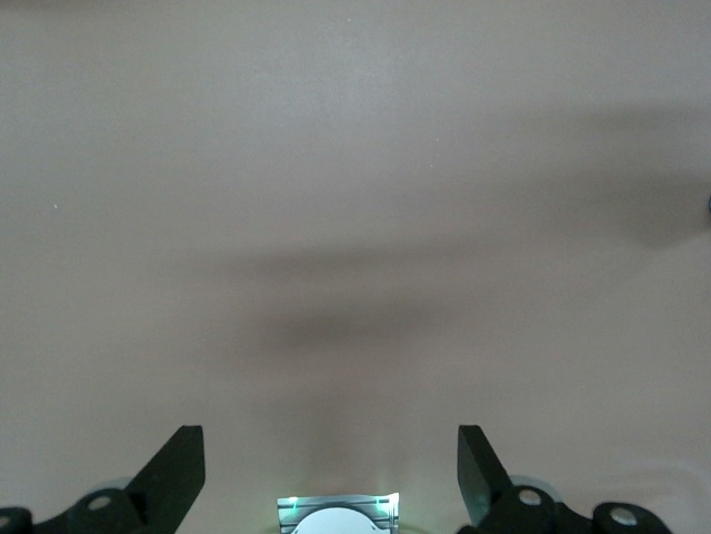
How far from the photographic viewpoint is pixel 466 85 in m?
0.525

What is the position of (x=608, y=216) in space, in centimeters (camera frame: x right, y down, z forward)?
(33.7, -7.5, 57.8)

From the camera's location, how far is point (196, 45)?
1.649 feet

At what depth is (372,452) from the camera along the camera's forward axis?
2.204 ft

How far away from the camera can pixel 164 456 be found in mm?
126

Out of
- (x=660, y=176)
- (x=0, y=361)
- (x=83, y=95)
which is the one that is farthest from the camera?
(x=0, y=361)

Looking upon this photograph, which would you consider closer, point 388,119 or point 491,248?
point 388,119

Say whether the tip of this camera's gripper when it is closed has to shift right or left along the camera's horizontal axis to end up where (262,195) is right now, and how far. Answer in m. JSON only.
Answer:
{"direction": "left", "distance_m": 0.114}

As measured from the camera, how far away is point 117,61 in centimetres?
50.4

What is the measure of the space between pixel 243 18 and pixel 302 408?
0.524 metres

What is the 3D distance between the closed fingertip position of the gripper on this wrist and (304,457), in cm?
56.1

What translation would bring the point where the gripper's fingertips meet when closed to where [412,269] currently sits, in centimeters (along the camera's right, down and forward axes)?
(8.4, -6.5, 42.6)

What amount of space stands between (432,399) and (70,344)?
0.529 m

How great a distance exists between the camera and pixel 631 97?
53.6 cm

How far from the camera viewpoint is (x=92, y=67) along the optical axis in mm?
505

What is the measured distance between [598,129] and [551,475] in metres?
0.535

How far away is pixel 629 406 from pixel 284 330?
544mm

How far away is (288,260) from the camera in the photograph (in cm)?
58.0

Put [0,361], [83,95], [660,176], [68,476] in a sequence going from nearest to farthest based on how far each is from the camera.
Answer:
[83,95]
[660,176]
[0,361]
[68,476]

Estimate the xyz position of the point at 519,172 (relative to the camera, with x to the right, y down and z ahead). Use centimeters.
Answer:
(20.9, -12.8, 55.8)

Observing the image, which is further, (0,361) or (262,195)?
(0,361)

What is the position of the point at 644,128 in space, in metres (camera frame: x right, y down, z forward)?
(0.367, -0.184, 0.547)

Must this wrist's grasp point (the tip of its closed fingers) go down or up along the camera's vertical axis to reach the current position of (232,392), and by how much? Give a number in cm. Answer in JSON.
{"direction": "down", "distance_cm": 11.5}

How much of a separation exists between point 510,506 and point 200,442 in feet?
0.345

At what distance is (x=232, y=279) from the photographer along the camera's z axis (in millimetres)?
586

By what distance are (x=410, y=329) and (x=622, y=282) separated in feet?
1.010

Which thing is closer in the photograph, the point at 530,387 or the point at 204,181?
the point at 204,181
